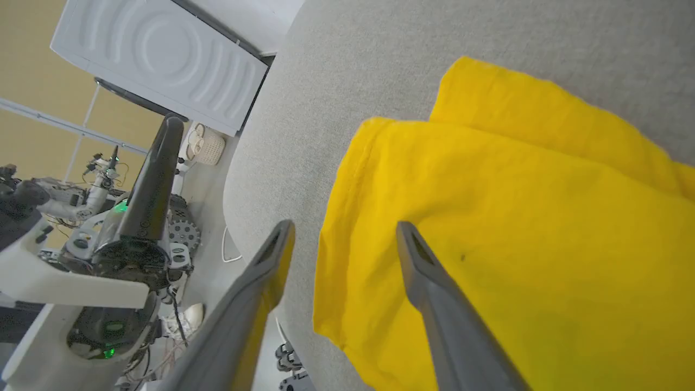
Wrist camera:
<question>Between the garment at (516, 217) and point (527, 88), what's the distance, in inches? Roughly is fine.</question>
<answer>3 in</answer>
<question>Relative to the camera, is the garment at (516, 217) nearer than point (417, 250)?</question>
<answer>no</answer>
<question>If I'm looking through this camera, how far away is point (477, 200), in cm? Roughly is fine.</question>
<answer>13 cm</answer>
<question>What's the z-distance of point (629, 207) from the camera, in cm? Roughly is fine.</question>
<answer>10 cm</answer>
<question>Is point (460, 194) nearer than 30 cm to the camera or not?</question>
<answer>yes</answer>
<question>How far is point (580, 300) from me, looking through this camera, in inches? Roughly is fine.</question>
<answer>4 in</answer>
